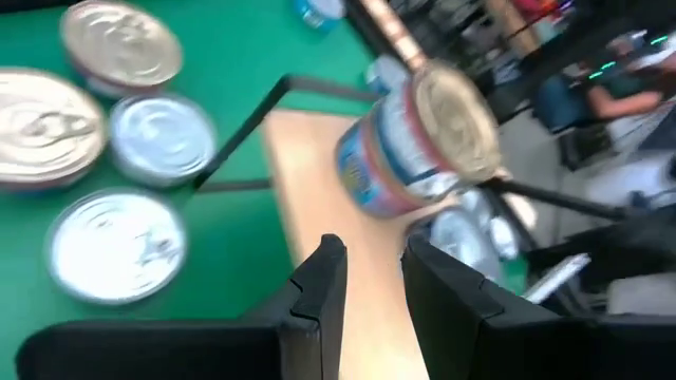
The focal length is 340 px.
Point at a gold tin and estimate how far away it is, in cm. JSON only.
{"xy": [451, 107], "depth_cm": 22.5}
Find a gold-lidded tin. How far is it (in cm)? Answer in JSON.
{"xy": [123, 46], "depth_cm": 30.0}
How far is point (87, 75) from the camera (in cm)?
28.2
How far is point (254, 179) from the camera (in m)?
0.38
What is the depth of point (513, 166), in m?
3.07
